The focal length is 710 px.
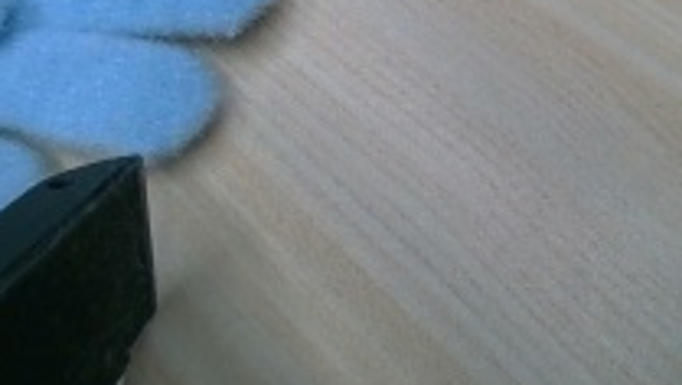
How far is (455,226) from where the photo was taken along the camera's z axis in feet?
0.337

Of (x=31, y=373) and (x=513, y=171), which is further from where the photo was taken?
(x=513, y=171)

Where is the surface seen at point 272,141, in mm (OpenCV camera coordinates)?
(-10, -8, 111)

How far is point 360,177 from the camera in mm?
107

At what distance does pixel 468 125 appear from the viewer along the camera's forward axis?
10.9 cm

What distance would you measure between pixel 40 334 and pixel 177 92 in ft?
0.165

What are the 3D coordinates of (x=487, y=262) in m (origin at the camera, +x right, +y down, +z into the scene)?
(0.021, 0.010, 0.100)

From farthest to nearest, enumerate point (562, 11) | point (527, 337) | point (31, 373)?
point (562, 11) → point (527, 337) → point (31, 373)

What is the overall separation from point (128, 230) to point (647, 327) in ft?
0.222

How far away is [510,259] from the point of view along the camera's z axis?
0.100 meters

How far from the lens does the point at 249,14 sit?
0.113 meters

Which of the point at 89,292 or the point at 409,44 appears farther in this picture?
the point at 409,44

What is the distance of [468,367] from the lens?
95 mm

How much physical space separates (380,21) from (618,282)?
2.22 inches

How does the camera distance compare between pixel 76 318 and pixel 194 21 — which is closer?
pixel 76 318

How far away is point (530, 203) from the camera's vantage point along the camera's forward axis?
0.103m

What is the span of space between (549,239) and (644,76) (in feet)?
0.108

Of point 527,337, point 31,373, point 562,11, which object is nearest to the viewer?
point 31,373

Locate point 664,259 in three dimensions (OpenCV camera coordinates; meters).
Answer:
(0.046, 0.010, 0.098)

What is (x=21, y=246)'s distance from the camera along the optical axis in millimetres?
66

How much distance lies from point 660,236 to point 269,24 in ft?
0.232

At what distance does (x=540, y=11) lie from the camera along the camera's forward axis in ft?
0.381

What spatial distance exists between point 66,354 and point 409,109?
2.40 inches
